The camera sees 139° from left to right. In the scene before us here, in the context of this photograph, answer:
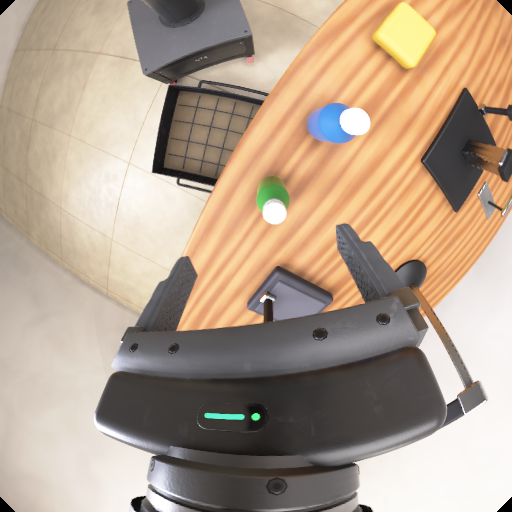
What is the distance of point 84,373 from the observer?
1.040 metres

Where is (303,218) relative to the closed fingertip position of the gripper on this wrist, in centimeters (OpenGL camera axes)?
(8.3, 6.5, -22.2)

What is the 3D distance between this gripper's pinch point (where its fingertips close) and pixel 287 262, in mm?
282

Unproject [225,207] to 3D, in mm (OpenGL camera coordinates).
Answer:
(-55, 87, -371)

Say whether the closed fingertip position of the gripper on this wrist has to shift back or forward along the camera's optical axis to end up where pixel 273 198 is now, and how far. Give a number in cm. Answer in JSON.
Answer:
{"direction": "forward", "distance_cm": 10.2}

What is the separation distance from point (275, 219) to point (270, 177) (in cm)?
10.9

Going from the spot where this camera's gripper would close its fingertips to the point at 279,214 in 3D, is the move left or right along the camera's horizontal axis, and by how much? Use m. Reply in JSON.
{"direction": "right", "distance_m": 0.024}

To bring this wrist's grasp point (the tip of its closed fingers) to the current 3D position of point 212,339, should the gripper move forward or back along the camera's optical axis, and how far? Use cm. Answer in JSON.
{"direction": "back", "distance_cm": 8.7}

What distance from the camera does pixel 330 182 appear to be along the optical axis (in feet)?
1.107

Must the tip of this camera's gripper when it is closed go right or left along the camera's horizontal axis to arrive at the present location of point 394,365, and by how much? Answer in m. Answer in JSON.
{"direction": "right", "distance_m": 0.032}

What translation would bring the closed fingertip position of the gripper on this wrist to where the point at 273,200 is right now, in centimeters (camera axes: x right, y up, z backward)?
(1.7, 6.4, -9.5)

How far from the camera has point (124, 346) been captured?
72 mm

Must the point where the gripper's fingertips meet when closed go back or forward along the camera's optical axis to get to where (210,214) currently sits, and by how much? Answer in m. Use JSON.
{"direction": "forward", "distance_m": 0.225}

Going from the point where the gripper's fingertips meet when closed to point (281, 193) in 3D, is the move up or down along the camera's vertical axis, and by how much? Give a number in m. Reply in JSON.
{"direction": "up", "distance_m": 0.080}

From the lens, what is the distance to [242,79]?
2.609 ft

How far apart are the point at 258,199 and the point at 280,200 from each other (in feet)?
0.129

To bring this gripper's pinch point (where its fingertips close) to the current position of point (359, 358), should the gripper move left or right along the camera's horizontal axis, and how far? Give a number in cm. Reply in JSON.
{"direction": "right", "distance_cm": 2.4}

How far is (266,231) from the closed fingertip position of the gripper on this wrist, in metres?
0.244

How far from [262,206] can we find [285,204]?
31mm

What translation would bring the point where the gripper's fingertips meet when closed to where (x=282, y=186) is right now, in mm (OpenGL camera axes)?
(33, 95, -132)
